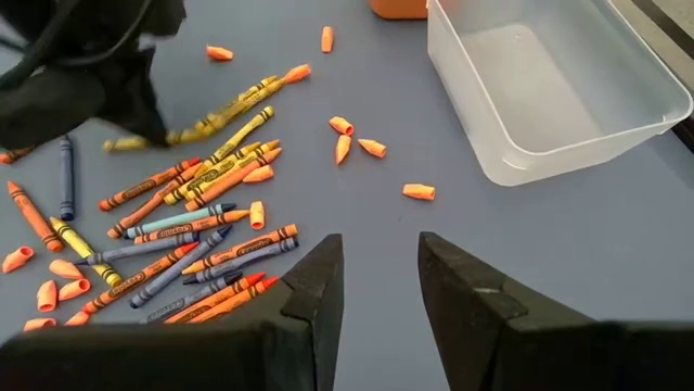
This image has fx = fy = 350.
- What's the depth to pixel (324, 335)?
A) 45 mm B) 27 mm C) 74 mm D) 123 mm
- C)
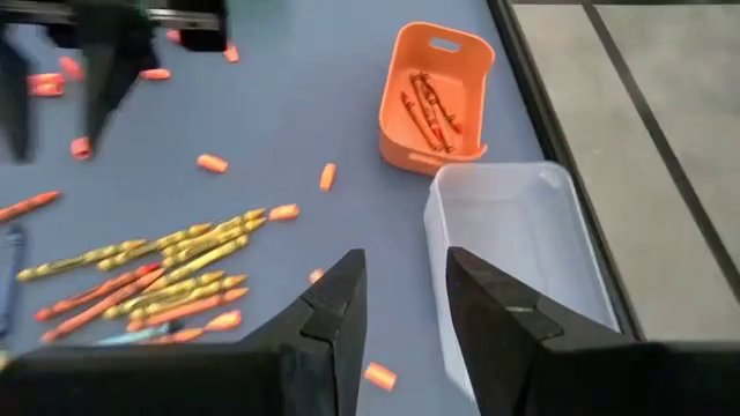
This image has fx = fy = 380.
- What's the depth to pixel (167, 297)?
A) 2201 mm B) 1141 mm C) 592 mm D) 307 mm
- D)
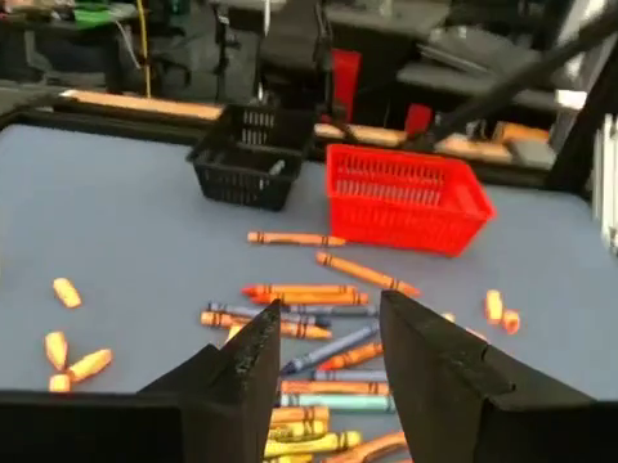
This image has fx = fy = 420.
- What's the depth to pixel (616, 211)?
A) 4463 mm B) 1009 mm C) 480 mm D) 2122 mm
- C)
